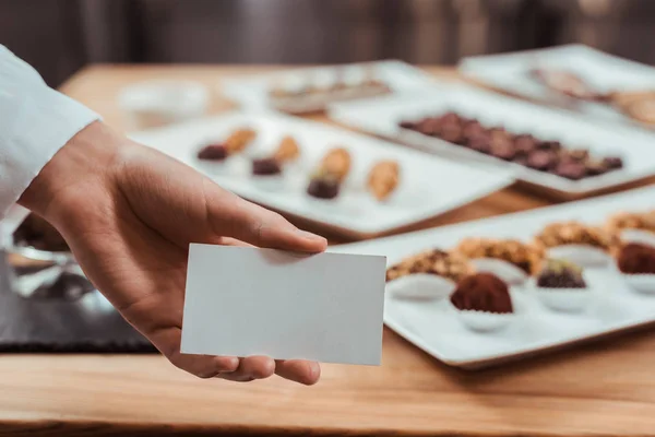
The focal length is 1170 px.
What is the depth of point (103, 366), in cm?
66.9
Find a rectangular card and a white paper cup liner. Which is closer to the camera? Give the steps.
Rectangular card: at (284, 305), depth ≈ 57.5 cm
White paper cup liner: at (484, 319), depth ≈ 67.8 cm
Depths: 57.5 < 67.8
Closer to the camera: rectangular card
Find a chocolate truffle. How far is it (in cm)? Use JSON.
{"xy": [483, 294], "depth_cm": 68.9}
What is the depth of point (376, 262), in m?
0.572
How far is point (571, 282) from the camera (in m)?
0.710
